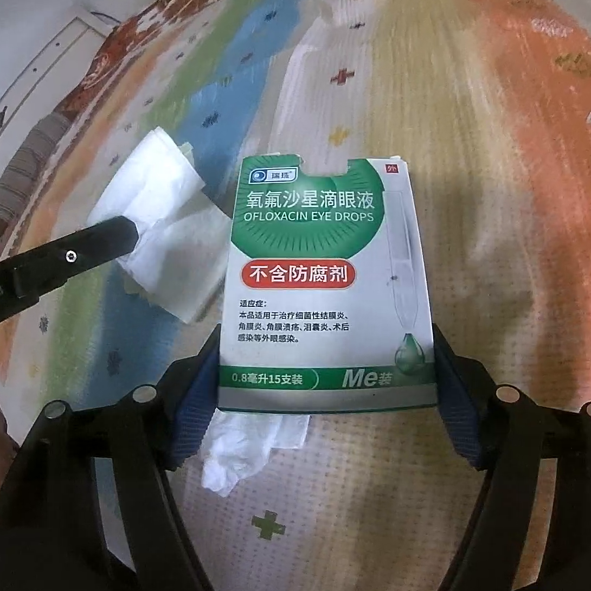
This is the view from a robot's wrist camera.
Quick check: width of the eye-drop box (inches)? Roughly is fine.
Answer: 3 inches
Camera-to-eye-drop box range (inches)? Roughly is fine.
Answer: 4 inches
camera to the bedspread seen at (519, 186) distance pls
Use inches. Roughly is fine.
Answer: 6 inches
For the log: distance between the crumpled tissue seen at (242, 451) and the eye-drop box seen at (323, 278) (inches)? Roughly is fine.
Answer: 4 inches
